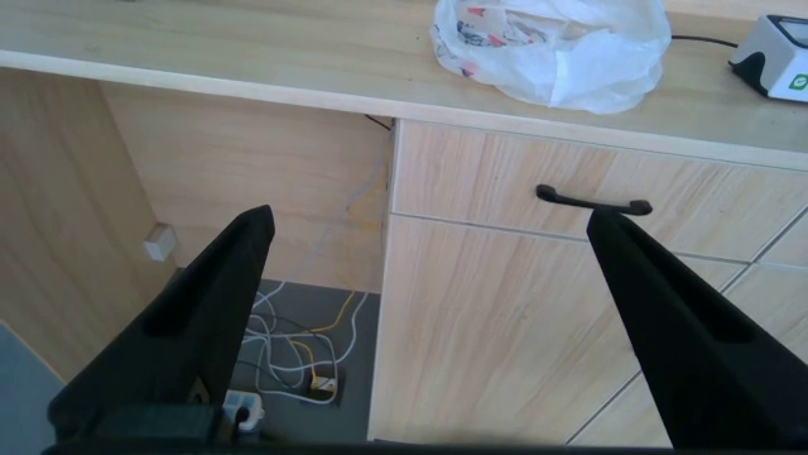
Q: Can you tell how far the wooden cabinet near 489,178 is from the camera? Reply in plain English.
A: Depth: 44.0 cm.
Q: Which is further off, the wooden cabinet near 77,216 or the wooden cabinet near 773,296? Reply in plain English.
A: Looks like the wooden cabinet near 77,216.
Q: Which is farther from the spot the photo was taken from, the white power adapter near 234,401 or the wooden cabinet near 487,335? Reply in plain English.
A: The white power adapter is farther.
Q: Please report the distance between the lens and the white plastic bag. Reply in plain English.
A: 36.7 cm or so.
